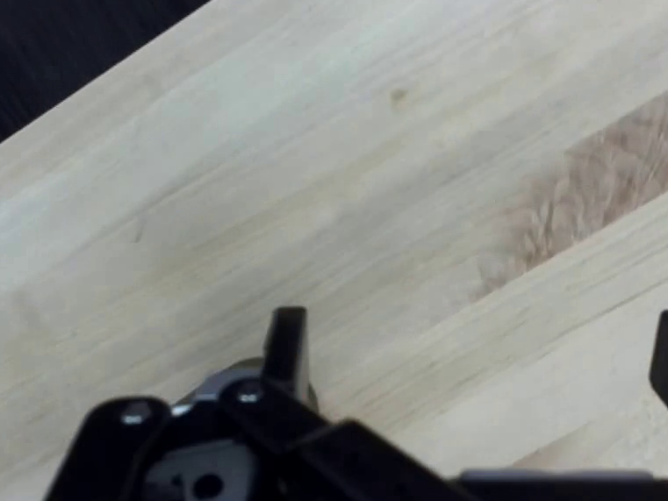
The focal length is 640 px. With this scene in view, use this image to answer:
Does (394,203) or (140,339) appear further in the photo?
(140,339)

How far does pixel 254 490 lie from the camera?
0.381 ft

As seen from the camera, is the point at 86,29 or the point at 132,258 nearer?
the point at 132,258

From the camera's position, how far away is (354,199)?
0.32 metres

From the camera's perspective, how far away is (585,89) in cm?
30.5

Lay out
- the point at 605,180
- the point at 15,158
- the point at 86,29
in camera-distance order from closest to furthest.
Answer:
the point at 605,180 → the point at 15,158 → the point at 86,29

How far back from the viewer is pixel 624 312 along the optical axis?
31.6 centimetres

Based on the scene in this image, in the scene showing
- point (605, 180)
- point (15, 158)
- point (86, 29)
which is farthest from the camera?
point (86, 29)

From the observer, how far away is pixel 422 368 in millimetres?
330

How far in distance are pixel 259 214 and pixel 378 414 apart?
12.1cm

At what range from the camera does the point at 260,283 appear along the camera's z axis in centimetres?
33.2

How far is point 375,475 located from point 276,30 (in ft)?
0.89

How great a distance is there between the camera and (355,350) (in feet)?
1.09

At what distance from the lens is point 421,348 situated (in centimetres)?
32.9

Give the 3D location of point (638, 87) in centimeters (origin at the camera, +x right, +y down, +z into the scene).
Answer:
(14.5, -7.8, 30.3)

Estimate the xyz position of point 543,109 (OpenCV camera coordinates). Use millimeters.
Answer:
(101, -68, 308)

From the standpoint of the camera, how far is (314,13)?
0.31 meters

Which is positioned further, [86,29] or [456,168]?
[86,29]

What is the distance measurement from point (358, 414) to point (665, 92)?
22.0 cm

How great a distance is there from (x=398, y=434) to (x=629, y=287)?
0.458 ft

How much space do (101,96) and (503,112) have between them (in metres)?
0.20

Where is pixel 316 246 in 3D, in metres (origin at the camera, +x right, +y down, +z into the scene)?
(-0.009, -0.002, 0.327)

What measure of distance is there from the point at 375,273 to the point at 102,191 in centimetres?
14.5
